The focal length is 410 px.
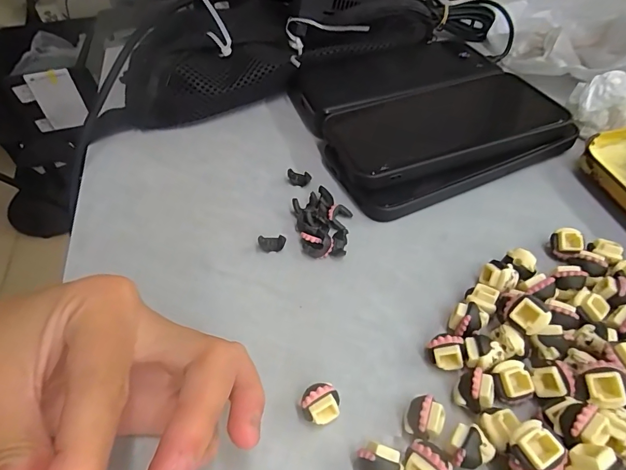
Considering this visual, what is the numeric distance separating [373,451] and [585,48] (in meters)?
0.36

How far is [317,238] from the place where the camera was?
0.749 ft

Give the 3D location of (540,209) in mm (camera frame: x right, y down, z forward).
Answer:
(141, -16, 251)

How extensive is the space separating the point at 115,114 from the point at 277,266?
0.21m

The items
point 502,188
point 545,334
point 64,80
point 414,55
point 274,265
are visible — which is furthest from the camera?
point 64,80

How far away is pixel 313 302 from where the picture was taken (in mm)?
211

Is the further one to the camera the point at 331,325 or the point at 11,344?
the point at 331,325

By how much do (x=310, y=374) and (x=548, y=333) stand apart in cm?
10.6

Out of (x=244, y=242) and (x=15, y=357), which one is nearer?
(x=15, y=357)

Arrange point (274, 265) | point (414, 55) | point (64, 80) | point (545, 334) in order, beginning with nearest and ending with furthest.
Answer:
point (545, 334), point (274, 265), point (414, 55), point (64, 80)

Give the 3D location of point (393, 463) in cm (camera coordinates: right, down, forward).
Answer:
(2.9, 8.3, 14.7)

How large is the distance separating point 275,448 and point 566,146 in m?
0.26

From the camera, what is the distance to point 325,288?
0.711 ft

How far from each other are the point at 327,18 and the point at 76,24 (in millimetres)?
1981

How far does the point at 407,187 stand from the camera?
251 mm

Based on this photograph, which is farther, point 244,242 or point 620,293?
point 244,242

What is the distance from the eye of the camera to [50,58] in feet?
5.88

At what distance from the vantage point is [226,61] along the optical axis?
326 mm

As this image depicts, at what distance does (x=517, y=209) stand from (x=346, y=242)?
0.11m

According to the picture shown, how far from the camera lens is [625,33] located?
1.001ft

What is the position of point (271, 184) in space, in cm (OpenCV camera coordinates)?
(-2.9, -3.5, 27.8)

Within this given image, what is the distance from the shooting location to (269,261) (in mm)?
233

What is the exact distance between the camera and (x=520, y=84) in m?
0.29
